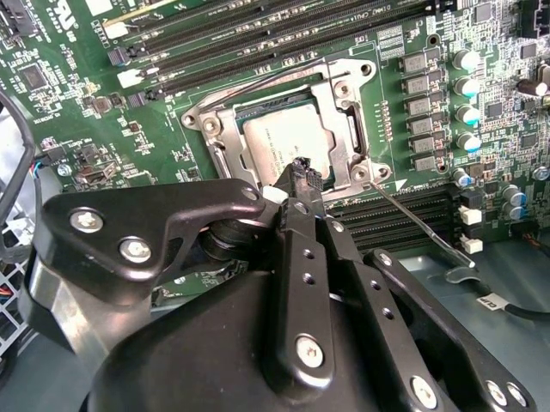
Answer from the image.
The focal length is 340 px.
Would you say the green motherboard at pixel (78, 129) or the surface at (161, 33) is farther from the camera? the green motherboard at pixel (78, 129)
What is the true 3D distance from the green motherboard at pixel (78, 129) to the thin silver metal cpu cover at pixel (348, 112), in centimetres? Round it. Roughly 15cm in a straight line.
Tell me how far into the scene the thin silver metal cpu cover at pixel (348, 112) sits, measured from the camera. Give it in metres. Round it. 0.17m or so.
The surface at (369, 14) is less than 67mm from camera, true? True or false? False.
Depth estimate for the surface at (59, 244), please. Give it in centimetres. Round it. I'd estimate 7cm.
